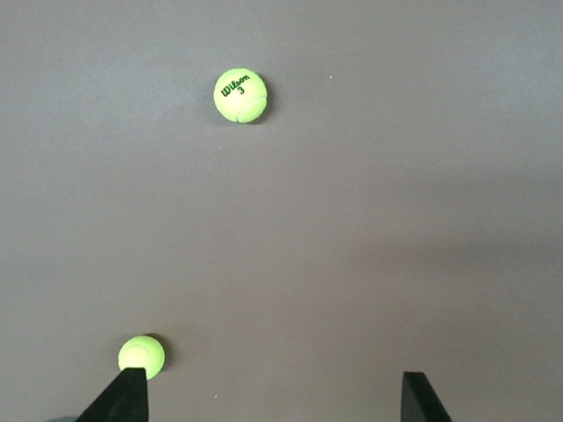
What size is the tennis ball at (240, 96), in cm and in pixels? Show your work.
Actual size ≈ 6.6 cm
Endpoints: (240, 68), (240, 121)
Size in pixels = 121 - 68 = 53 px
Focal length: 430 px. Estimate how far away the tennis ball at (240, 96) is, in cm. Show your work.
Distance from the camera = focal length × actual size / size in pixels = 430 × 6.6 / 53 = 53.5 cm
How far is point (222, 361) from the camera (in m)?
0.69
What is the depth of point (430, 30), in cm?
57.0
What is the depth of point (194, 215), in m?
0.64
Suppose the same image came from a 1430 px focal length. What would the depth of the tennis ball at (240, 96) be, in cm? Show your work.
Distance from the camera = focal length × actual size / size in pixels = 1430 × 6.6 / 53 = 178.1 cm
